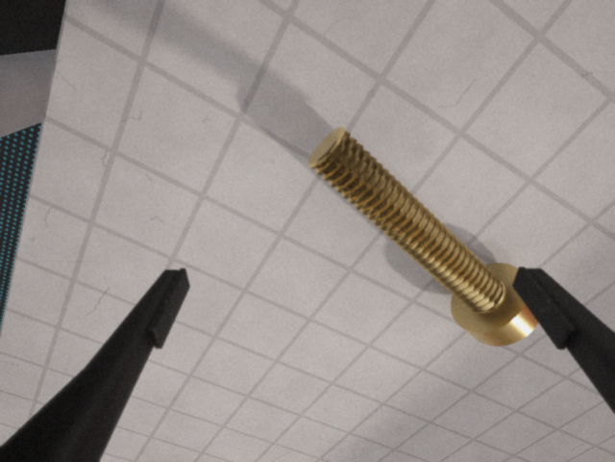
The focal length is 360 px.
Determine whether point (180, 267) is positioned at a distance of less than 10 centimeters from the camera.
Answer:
no
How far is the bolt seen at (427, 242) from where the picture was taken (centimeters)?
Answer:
14.5 centimeters
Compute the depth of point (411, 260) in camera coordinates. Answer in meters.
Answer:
0.182 meters
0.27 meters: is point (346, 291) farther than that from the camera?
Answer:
no
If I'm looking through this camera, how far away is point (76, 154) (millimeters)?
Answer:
156 millimeters
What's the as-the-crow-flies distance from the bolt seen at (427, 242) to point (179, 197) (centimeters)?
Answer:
11.2 centimeters
